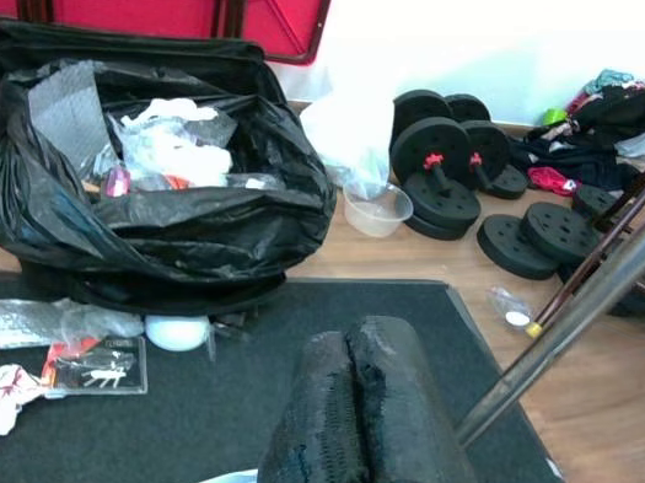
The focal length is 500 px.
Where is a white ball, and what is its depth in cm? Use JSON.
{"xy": [177, 332], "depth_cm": 71.2}
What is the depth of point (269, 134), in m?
0.811
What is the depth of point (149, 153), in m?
0.741
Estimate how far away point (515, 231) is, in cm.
115.3
